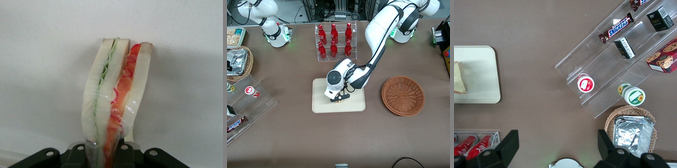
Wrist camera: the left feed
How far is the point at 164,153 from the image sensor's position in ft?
0.357

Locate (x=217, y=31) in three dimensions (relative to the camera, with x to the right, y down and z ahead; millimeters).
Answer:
(104, -51, 161)

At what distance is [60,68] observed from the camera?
194mm

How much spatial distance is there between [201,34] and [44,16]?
0.519 ft

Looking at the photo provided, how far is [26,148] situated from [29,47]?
13.7cm

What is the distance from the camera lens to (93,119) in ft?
0.406

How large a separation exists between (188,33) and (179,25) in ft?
0.042

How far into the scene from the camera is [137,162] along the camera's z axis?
108mm

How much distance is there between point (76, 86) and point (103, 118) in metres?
0.086

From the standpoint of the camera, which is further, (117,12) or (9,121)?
(9,121)

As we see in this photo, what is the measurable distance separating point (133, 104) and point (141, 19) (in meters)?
0.088

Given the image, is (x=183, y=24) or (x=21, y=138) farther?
(x=21, y=138)

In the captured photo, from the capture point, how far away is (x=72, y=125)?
0.219 metres

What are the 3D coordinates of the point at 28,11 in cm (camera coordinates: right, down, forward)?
(-8.3, -7.3, 17.5)

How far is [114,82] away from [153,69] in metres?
0.063

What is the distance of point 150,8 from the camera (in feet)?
0.529

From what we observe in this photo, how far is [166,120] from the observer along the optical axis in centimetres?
20.1

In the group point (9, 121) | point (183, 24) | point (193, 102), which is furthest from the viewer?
point (9, 121)

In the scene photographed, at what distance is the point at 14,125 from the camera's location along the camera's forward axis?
0.228 meters

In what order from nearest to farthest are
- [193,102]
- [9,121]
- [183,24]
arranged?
1. [183,24]
2. [193,102]
3. [9,121]

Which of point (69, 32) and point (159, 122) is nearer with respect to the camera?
point (69, 32)

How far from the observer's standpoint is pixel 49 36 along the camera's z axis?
182 mm

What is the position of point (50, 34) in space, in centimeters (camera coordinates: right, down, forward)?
(-6.3, -5.2, 18.1)
